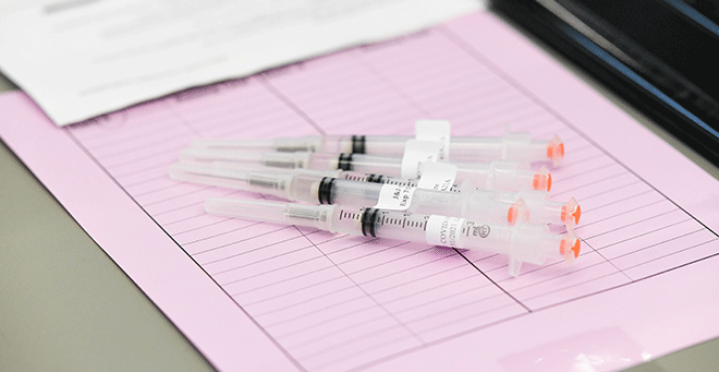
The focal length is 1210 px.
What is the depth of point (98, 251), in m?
0.388
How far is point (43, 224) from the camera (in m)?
0.399
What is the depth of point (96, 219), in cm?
39.9
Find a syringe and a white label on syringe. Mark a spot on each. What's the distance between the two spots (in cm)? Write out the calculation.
Syringe: at (386, 195), depth ≈ 38.9 cm
White label on syringe: at (394, 196), depth ≈ 38.8 cm
Gap across the image ≈ 0.3 cm
Depth gap = 38.9 - 38.8 = 0.1 cm
Straight-line distance = √(gap across the image² + depth gap²) = √(0.3² + 0.1²) = 0.3 cm
